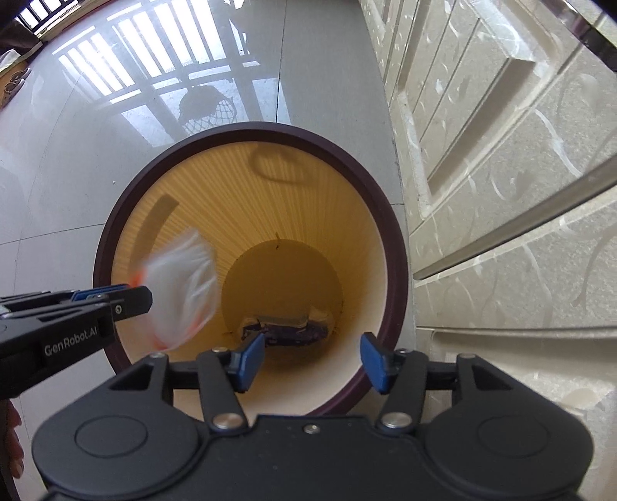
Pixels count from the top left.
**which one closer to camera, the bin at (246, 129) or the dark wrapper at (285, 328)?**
The bin

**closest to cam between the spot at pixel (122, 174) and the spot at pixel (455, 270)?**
The spot at pixel (455, 270)

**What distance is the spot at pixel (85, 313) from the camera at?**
8.5 centimeters

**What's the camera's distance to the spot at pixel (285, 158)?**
23.2 centimeters

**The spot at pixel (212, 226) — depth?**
33.0 centimeters

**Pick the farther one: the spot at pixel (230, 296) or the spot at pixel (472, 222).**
The spot at pixel (230, 296)

